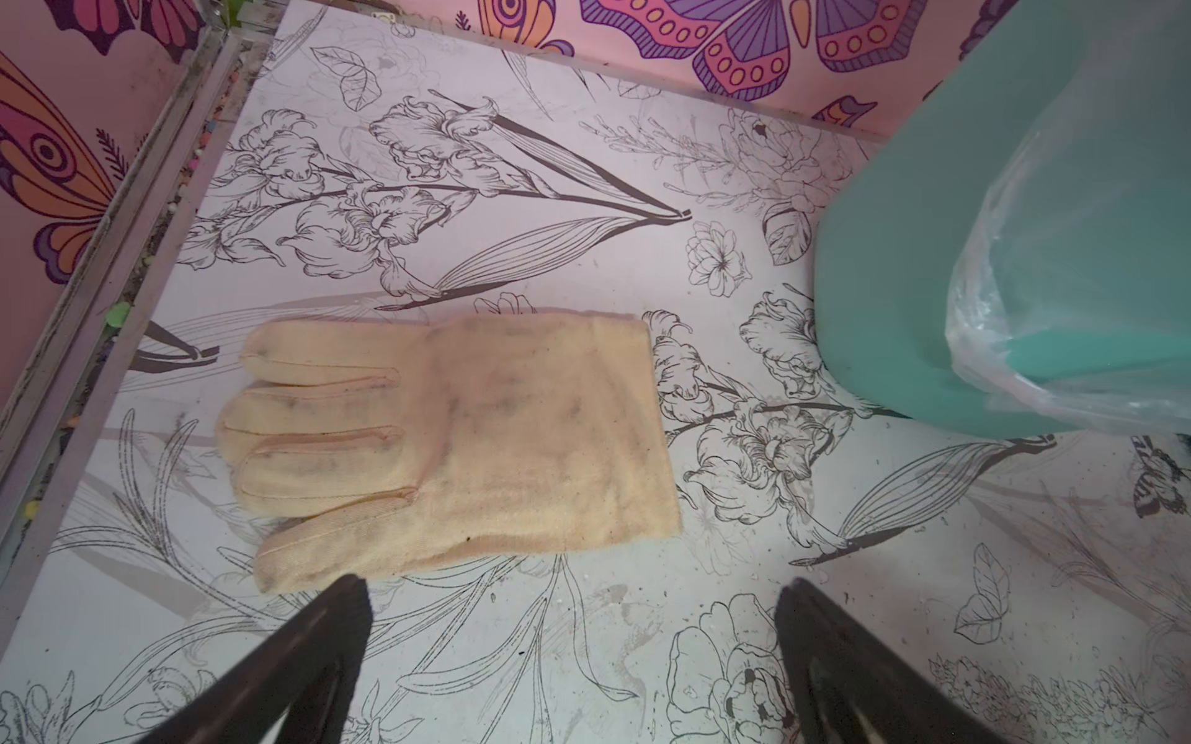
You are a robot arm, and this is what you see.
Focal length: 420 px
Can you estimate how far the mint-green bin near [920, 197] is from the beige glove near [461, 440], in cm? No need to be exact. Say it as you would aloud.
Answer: Thirty centimetres
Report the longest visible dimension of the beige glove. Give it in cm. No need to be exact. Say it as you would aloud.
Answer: Twenty-three centimetres
